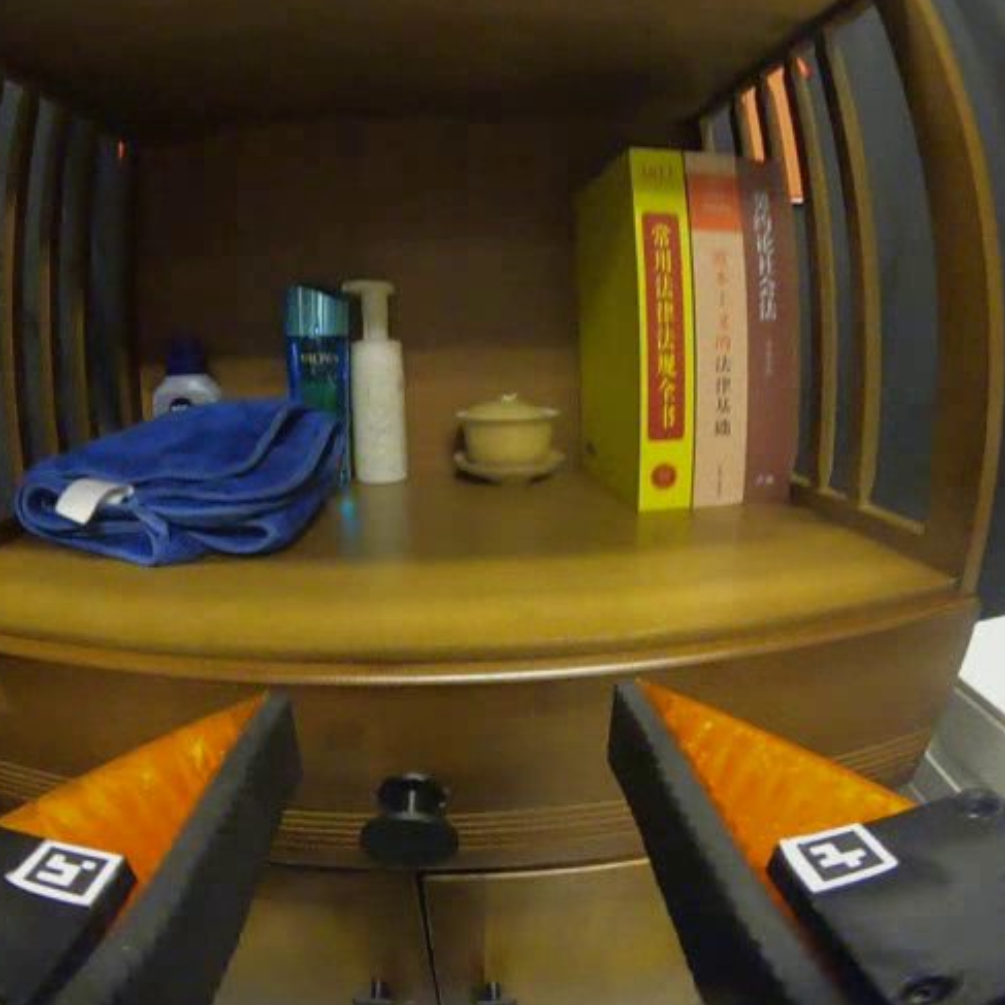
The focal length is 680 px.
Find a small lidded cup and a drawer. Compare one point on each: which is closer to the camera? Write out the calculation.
Small lidded cup: pixel (508, 436), depth ~ 56.7 cm
Drawer: pixel (436, 733), depth ~ 26.2 cm
Compare the depths: 26.2 < 56.7
Closer: drawer
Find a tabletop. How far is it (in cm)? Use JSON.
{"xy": [436, 580], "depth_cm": 35.4}
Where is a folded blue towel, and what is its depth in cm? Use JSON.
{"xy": [188, 475], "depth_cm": 39.1}
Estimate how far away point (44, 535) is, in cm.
39.6
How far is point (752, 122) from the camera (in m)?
0.50
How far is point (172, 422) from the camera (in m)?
0.46
